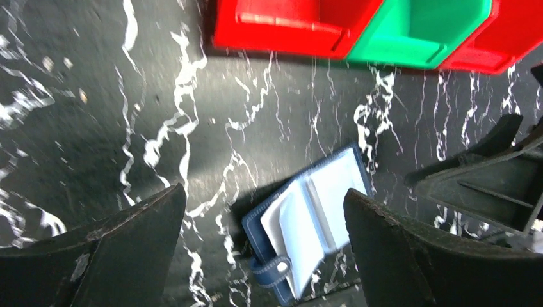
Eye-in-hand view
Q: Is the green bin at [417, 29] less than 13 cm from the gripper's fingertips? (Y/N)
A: N
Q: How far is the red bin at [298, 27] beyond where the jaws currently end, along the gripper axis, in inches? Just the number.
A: 5.1
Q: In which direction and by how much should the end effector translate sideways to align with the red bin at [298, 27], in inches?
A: right 1.1
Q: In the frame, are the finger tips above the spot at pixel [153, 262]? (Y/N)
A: Y
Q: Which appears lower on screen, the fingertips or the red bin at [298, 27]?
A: the fingertips
